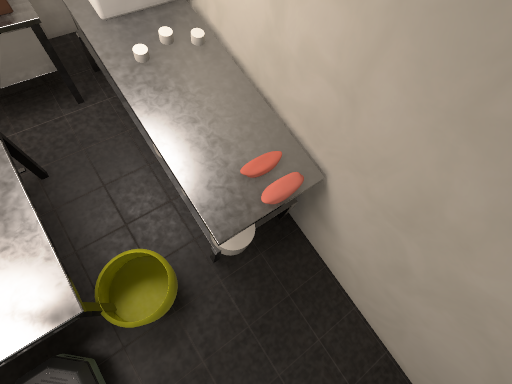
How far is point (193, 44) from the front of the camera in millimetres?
2118

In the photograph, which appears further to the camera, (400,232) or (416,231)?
(400,232)

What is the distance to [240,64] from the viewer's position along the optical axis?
2.130 m

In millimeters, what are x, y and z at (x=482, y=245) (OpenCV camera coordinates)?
(963, 228, 1216)

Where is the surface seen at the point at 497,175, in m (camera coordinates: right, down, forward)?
(0.871, -0.060, 1.032)

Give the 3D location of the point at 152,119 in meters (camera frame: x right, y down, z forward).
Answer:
(-0.662, -0.464, 1.829)

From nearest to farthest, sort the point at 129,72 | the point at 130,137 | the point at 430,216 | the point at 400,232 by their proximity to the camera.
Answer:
1. the point at 430,216
2. the point at 400,232
3. the point at 129,72
4. the point at 130,137

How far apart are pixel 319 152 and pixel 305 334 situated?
4.960 feet

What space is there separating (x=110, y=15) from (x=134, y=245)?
1.739 metres

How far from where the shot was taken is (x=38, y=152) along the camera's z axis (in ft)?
8.321

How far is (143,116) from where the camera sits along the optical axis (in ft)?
5.991

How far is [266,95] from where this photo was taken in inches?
80.43

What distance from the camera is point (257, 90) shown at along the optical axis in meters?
2.111

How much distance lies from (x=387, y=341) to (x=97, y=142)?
307.9 cm

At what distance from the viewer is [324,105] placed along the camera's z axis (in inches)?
62.94

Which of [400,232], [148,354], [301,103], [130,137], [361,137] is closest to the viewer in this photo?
[361,137]

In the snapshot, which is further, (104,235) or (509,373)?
(104,235)

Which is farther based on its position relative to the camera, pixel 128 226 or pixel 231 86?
pixel 128 226

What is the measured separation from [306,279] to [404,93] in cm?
179.4

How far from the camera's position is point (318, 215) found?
2272mm

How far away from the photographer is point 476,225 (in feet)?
3.918

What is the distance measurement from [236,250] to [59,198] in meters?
1.629

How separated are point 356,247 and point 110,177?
7.060ft
